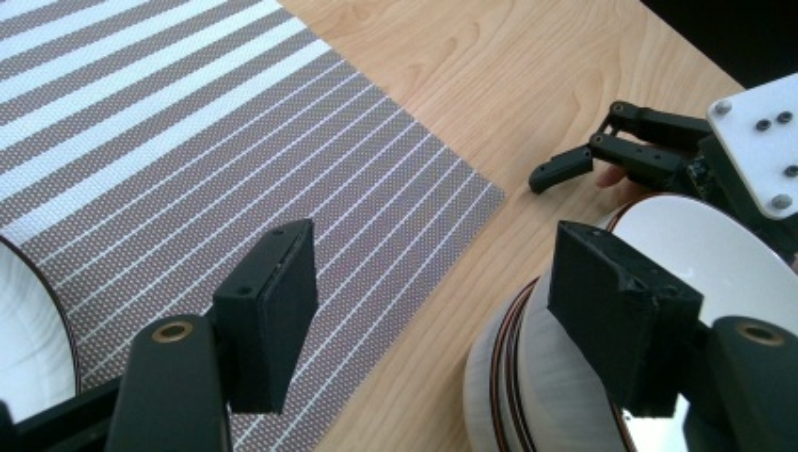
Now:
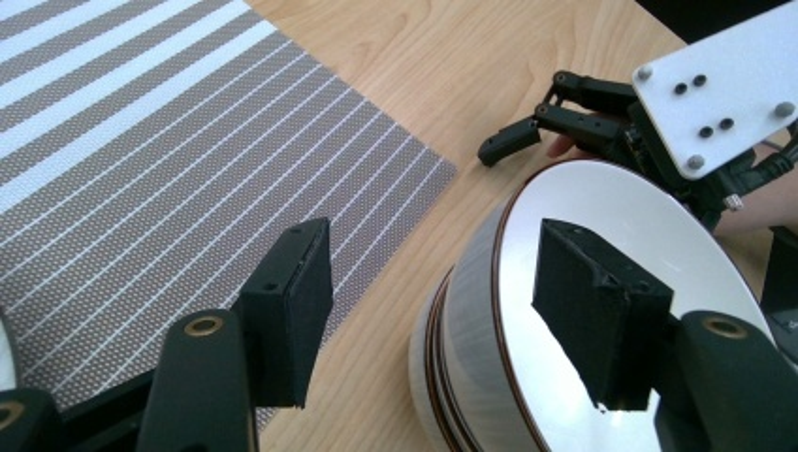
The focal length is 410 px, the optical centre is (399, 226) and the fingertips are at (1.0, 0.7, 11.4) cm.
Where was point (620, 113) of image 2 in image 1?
[680, 147]
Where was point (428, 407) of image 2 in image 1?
[491, 444]
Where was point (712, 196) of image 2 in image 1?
[785, 238]
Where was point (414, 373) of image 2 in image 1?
[474, 407]
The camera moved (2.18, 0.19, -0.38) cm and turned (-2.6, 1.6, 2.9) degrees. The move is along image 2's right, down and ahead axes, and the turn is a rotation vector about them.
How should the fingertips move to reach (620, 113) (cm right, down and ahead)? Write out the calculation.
In image 1: (680, 147)
Lens distortion: small
With the camera's turn undone = (680, 147) rotated by (2.6, -1.6, -2.9) degrees = (662, 115)
Disparity in x = 662 − 620 = 42 px
Pixels from centre = 662 − 399 = 263 px
Depth = (focal length × move right − pixels from centre × move ahead) ÷ disparity = (410 × 2.18 − 263 × (-0.38)) ÷ 42 = (893.8 − (-99.94)) ÷ 42 = 993.74 ÷ 42 = 23.7 cm
Right of the camera = (x − centre x) × depth ÷ focal length = (620 − 399) × 23.7 ÷ 410 = 12.8 cm
Down from the camera = (y − centre y) × depth ÷ focal length = (113 − 226) × 23.7 ÷ 410 = -6.5 cm
Offset = (right, down, depth) − fingertips = (12.8, -6.5, 23.7) − (1.0, 0.7, 11.4) = (11.8, -7.2, 12.3) cm
If I closed now, would that point be between the fingertips? no
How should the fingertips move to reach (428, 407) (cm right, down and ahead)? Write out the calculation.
In image 1: (491, 444)
Lens distortion: small
With the camera's turn undone = (491, 444) rotated by (2.6, -1.6, -2.9) degrees = (487, 415)
Disparity in x = 487 − 428 = 59 px
Pixels from centre = 487 − 399 = 88 px
Depth = (focal length × move right − pixels from centre × move ahead) ÷ disparity = (410 × 2.18 − 88 × (-0.38)) ÷ 59 = (893.8 − (-33.44)) ÷ 59 = 927.24 ÷ 59 = 15.7 cm
Right of the camera = (x − centre x) × depth ÷ focal length = (428 − 399) × 15.7 ÷ 410 = 1.1 cm
Down from the camera = (y − centre y) × depth ÷ focal length = (407 − 226) × 15.7 ÷ 410 = 6.9 cm
Offset = (right, down, depth) − fingertips = (1.1, 6.9, 15.7) − (1.0, 0.7, 11.4) = (0.1, 6.2, 4.3) cm
If I closed now, would that point be between the fingertips? no
